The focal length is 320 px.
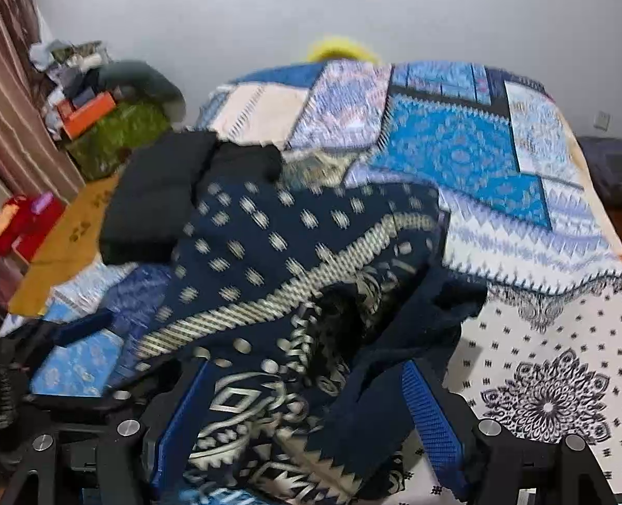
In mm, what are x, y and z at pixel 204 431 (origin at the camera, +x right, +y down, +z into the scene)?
(-56, 92, 141)

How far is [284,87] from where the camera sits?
0.610m

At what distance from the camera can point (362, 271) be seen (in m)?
0.196

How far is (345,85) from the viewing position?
0.587 meters

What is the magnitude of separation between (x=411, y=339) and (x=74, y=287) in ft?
1.529

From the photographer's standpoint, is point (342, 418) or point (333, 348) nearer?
point (342, 418)

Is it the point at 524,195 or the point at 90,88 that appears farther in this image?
the point at 90,88

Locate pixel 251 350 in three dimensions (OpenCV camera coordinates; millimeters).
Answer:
(-34, 56, 176)

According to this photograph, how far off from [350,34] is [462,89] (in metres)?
0.870

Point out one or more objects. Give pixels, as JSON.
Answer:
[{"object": "grey bag", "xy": [621, 168]}]

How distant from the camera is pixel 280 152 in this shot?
497mm

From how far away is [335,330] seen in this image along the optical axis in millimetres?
175

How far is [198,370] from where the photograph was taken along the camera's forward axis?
95mm

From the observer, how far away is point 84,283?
39.4cm

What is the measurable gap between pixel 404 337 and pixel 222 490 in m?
0.154

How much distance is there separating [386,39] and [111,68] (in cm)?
126.9

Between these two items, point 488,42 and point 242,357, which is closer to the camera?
point 242,357

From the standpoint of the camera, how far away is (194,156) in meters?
0.468
